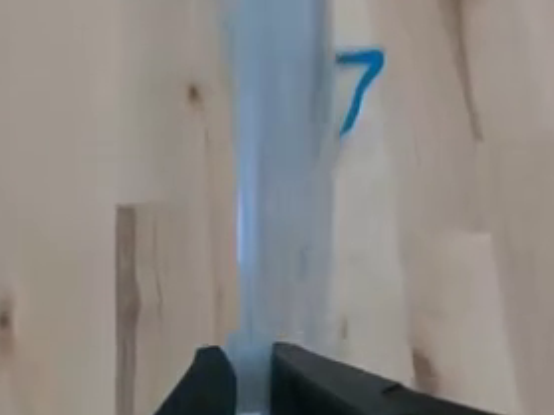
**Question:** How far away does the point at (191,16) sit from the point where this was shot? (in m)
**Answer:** 0.339 m

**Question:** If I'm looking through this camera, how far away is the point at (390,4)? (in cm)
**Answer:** 35.8 cm

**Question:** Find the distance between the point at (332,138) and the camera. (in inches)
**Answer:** 12.8 in

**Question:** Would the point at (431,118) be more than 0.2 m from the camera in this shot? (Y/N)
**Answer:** Y

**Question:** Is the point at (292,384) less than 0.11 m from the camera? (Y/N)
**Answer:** Y

